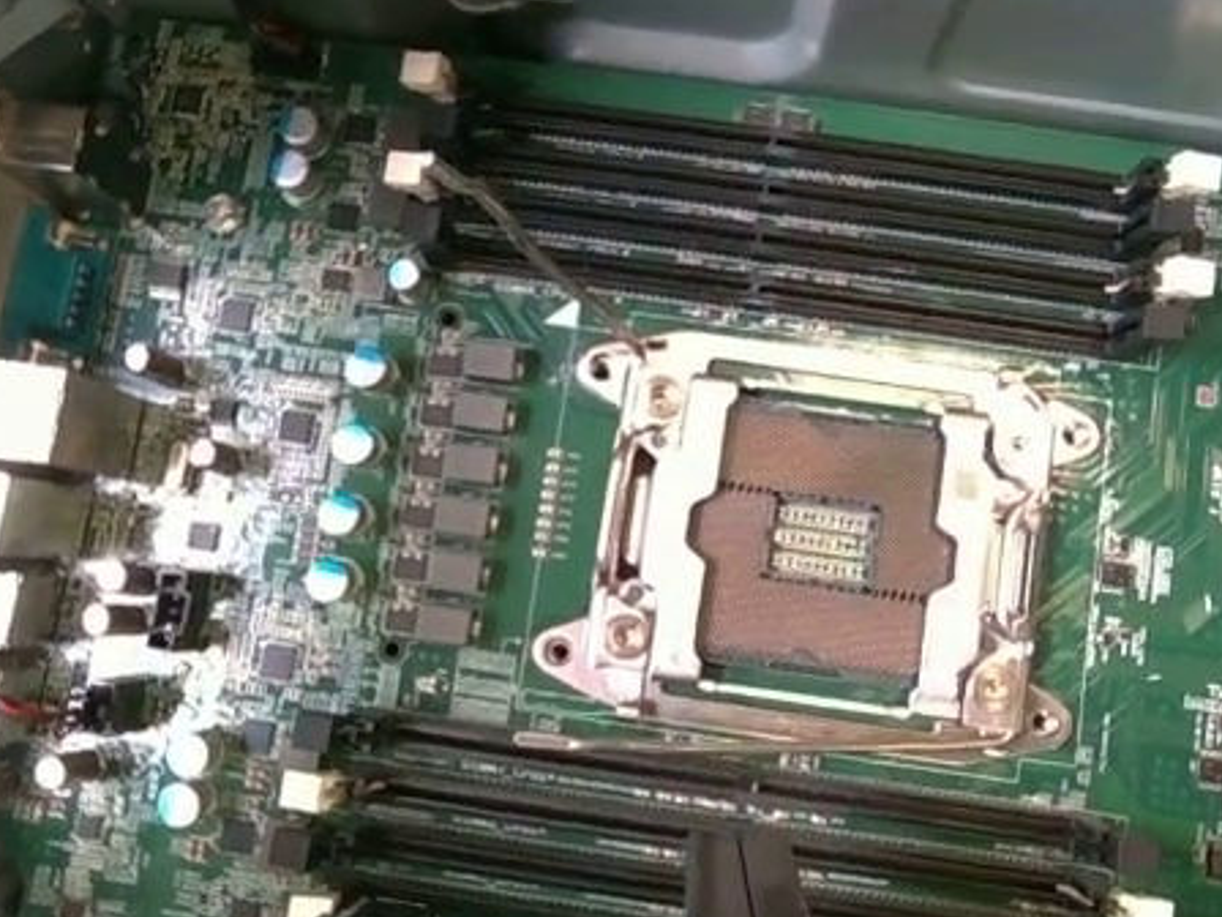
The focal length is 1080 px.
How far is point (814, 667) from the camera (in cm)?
20.5
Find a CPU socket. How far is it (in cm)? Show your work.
Position in the image: (811, 544)
Endpoints: (602, 524), (1034, 569)
Size in pixels = sqrt((1034 - 602)**2 + (569 - 524)**2) = 434 px
Physical size ~ 8.2 cm
Distance = focal length * physical size / size in pixels = 1080 * 8.2 / 434 = 20.4 cm
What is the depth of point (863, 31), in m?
0.200
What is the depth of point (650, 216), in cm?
21.4
